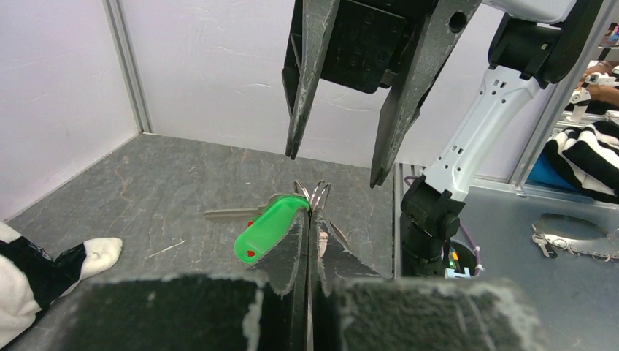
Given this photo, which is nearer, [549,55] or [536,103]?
[549,55]

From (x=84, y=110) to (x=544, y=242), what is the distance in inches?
40.56

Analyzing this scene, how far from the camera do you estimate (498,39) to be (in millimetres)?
405

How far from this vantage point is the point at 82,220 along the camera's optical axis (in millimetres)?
590

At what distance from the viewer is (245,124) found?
0.858m

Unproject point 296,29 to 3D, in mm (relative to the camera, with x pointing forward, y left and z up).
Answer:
(174, 10, 81)

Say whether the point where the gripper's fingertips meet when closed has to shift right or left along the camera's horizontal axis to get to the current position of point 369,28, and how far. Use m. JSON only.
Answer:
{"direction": "right", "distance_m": 0.033}

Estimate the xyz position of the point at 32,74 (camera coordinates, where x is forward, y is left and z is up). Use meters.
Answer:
(0.606, 0.547, 0.198)

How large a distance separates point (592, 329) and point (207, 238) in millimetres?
630

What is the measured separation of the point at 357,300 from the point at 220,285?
1.4cm

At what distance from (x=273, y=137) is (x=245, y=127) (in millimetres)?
80

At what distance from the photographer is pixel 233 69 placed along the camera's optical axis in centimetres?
78.0

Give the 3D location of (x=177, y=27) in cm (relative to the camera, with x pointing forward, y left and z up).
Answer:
(75.2, 32.8, 35.7)

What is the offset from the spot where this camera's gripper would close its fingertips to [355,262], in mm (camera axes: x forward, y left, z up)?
(-62, -13, -5)

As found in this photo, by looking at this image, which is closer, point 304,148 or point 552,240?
point 552,240

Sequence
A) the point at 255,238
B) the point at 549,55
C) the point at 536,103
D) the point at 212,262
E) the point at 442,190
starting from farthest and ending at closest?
the point at 536,103
the point at 212,262
the point at 442,190
the point at 549,55
the point at 255,238

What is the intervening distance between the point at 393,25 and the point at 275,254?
142 millimetres

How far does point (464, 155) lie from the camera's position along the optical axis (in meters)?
0.454

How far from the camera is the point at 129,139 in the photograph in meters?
0.856

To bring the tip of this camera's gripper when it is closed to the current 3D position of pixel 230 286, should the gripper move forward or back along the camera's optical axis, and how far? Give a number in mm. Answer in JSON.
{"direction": "back", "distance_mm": 117}

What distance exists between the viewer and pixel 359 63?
189mm

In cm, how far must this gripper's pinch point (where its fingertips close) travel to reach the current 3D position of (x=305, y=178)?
60.4

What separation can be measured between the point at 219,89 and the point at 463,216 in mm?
661

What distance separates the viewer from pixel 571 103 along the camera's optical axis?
105.3cm

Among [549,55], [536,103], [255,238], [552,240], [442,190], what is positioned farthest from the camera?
[536,103]

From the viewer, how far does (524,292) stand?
51.6cm

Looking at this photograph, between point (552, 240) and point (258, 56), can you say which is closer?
point (552, 240)
